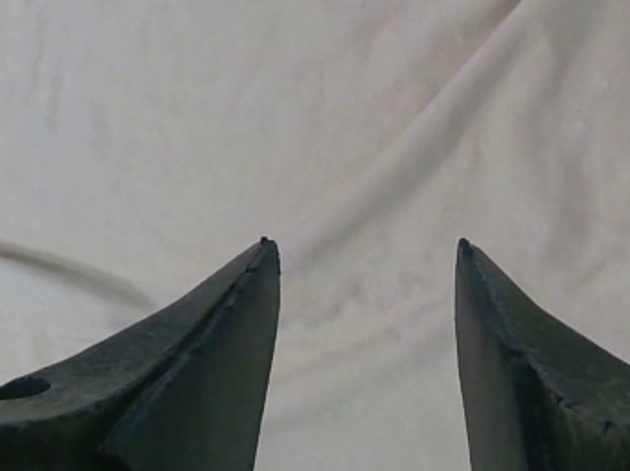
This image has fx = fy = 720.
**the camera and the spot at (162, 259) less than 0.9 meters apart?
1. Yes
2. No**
1

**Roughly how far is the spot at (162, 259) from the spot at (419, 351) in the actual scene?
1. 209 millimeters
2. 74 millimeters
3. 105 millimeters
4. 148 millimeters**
4

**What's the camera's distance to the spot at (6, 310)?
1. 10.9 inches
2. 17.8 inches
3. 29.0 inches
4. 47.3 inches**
2

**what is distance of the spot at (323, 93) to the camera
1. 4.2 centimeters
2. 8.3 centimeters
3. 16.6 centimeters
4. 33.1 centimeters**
4

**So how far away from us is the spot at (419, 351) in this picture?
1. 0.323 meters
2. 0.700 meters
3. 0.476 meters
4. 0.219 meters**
1

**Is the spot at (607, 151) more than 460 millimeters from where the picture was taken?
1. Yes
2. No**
2

